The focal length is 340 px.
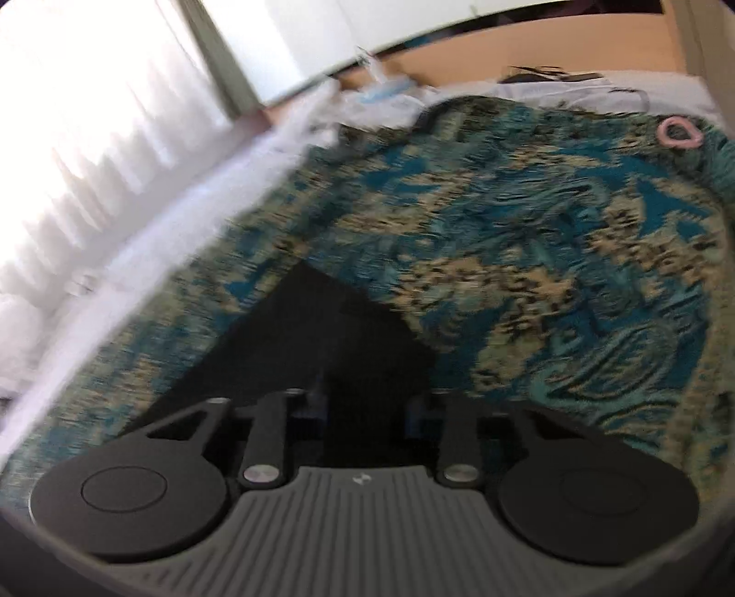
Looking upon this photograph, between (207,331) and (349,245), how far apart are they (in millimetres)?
156

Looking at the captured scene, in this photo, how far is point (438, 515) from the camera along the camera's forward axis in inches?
1.79

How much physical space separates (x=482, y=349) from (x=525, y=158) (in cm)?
18.6

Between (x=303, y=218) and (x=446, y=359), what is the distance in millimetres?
255

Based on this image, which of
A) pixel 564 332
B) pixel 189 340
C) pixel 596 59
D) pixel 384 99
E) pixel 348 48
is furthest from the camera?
pixel 348 48

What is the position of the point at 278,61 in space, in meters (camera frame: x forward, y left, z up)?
(1.061, 0.325, 0.873)

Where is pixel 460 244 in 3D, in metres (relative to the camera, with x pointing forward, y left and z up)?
(0.216, -0.062, 0.031)

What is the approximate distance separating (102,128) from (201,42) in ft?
2.094

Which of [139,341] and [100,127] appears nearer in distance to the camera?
[139,341]

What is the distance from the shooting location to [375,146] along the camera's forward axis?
0.415 meters

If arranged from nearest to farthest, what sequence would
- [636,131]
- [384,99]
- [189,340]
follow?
[636,131]
[189,340]
[384,99]

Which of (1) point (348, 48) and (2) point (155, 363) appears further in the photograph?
(1) point (348, 48)

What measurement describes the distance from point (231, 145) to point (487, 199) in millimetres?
1614

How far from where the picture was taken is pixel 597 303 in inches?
5.36

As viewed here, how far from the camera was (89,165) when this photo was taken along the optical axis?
1117 mm

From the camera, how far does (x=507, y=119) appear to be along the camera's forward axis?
1.043 ft

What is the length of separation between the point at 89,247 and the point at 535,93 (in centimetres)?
172.0

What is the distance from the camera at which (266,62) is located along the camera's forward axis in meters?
1.111

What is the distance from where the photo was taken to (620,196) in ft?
0.560

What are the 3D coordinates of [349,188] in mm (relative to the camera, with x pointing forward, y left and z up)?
(373, 16, 115)

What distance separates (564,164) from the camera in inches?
8.68

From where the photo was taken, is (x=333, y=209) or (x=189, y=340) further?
(x=333, y=209)

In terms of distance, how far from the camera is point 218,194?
0.832 m
